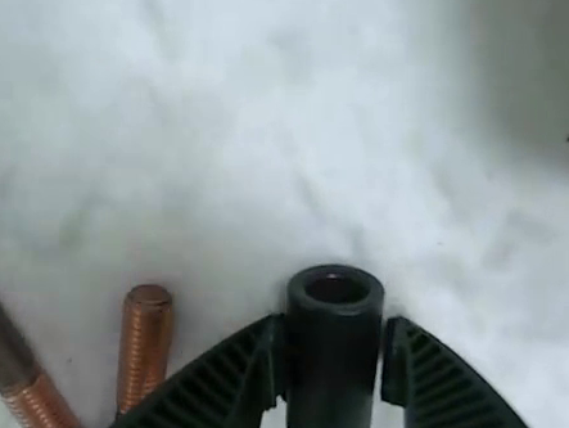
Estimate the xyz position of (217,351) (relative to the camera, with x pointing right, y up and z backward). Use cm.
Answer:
(-1.3, -2.8, -11.6)

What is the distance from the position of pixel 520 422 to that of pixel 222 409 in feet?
0.167

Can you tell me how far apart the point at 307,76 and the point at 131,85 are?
0.107 feet

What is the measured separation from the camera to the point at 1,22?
0.355 feet

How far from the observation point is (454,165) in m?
0.112

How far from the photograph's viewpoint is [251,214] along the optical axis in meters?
0.120

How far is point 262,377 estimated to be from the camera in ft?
0.390

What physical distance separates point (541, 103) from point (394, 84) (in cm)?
2.7

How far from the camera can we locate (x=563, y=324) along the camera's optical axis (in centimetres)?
12.5

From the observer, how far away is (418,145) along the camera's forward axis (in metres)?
0.111

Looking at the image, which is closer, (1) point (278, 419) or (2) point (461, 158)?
(2) point (461, 158)

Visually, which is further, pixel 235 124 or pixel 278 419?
pixel 278 419

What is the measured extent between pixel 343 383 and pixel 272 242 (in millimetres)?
34

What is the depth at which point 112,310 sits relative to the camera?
13.5 centimetres

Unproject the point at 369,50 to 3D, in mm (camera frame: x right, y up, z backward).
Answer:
(15, 29, -104)

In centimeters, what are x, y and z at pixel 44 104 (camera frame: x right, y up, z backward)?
(-4.5, 2.0, -11.4)

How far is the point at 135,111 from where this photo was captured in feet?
0.371

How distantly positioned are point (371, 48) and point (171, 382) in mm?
71

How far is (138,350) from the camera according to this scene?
13.1 centimetres

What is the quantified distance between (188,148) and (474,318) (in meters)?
0.072
